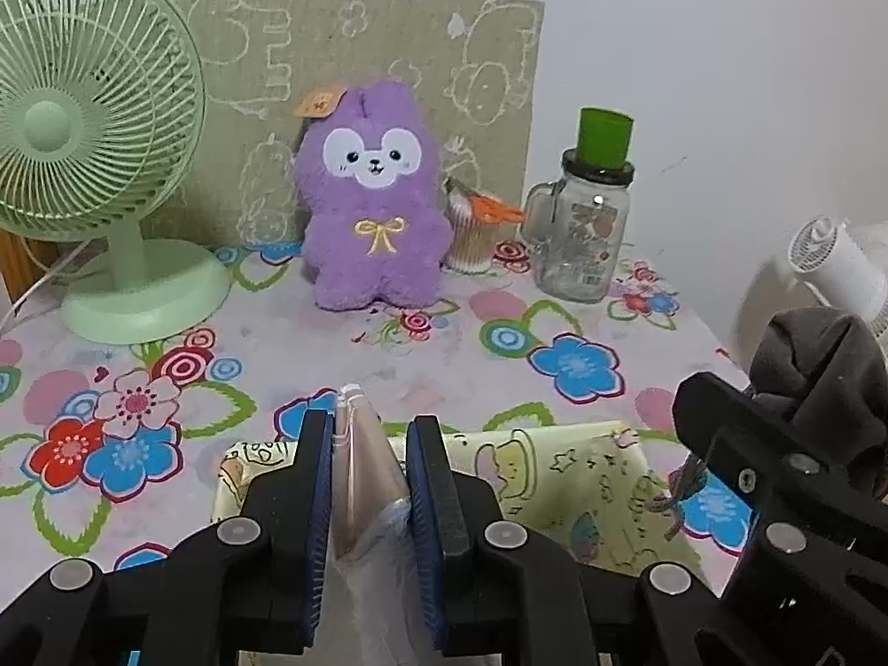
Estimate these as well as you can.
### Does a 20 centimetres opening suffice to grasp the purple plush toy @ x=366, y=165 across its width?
yep

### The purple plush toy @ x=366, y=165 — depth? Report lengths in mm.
~483 millimetres

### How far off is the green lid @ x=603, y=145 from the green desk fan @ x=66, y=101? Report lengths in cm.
~43.4 centimetres

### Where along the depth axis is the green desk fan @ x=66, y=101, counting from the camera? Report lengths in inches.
~11.8 inches

